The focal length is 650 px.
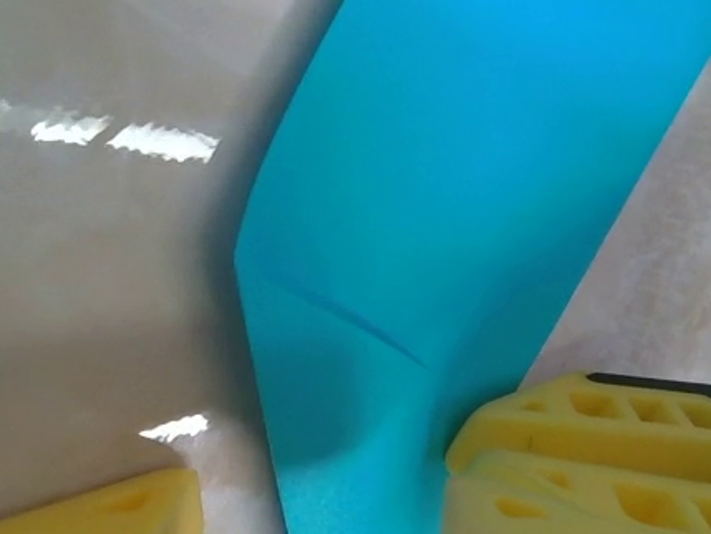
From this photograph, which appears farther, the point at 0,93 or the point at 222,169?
the point at 222,169

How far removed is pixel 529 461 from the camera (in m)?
0.10

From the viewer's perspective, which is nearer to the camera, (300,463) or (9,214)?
(9,214)

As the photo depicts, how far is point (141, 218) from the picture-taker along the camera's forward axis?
7.6 cm

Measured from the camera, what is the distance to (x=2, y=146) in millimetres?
63

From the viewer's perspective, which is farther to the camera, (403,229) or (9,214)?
(403,229)

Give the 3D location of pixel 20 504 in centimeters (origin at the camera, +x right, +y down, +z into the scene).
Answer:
(-4.0, 2.8, 7.5)

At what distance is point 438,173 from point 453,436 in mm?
56

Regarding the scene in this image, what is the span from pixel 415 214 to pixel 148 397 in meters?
0.05

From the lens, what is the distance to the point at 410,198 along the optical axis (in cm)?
10.0

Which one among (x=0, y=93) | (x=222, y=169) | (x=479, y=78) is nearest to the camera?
(x=0, y=93)

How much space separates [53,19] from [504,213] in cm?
7.8

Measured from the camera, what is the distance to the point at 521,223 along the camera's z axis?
0.12 meters

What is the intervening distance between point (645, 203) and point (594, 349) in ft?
0.13

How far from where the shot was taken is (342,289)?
9.6 centimetres

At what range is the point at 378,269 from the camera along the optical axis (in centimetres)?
10.0

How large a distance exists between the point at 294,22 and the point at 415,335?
5.6 cm

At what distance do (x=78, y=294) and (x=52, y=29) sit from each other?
2.9 centimetres

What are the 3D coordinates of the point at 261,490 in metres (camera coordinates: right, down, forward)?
(-0.015, 0.036, 0.104)

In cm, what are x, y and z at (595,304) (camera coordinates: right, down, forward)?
(6.2, 1.0, 17.2)

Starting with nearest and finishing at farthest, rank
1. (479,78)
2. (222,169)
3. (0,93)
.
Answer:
(0,93) < (222,169) < (479,78)

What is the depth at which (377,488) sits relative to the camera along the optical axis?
119 millimetres

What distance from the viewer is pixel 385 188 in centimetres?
9.7
